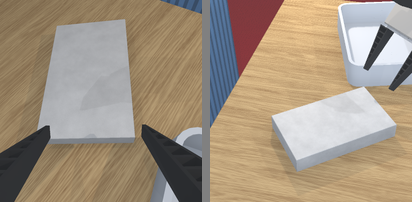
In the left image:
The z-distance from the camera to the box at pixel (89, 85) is 26.1 centimetres.
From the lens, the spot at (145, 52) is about 32.6 centimetres away.
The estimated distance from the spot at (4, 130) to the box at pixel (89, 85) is 17.5 centimetres.
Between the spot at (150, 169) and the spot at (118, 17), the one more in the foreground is the spot at (150, 169).
